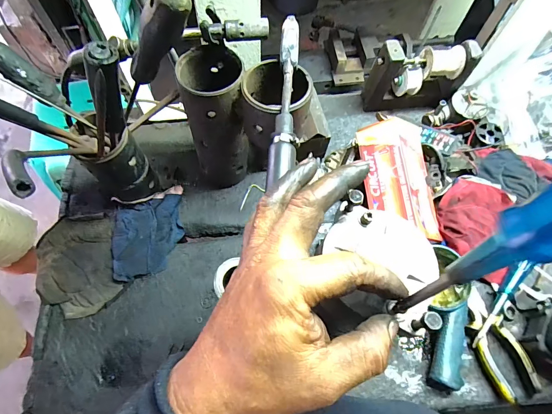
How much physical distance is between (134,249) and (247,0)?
0.51 meters

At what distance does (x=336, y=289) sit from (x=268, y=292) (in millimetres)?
36

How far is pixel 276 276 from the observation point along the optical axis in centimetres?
17.3

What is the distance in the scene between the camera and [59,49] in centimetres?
163.2

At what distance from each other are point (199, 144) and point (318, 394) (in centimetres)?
41.5

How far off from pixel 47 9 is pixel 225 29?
65.09 inches

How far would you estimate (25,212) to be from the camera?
880mm

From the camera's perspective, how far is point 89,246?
51.7 centimetres

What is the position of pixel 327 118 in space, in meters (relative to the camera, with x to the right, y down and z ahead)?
(0.104, -0.181, 0.676)

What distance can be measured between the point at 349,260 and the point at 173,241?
1.402ft

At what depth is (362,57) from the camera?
35.61 inches

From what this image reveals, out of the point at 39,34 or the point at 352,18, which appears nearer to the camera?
the point at 39,34

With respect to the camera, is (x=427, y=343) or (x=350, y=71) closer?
(x=427, y=343)

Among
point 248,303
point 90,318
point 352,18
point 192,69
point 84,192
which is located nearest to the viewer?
point 248,303

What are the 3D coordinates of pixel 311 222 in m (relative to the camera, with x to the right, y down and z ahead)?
(0.021, 0.009, 0.200)

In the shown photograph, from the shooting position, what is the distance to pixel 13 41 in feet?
5.43

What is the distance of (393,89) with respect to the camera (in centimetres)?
63.4

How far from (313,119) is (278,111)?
0.18m

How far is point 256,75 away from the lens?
0.43 metres

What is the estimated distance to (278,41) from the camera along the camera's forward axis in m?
2.21

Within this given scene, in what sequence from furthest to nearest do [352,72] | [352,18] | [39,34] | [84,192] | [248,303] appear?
[352,18] > [39,34] > [352,72] > [84,192] > [248,303]

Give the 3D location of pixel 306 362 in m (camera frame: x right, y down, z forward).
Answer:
(0.015, 0.080, 0.169)
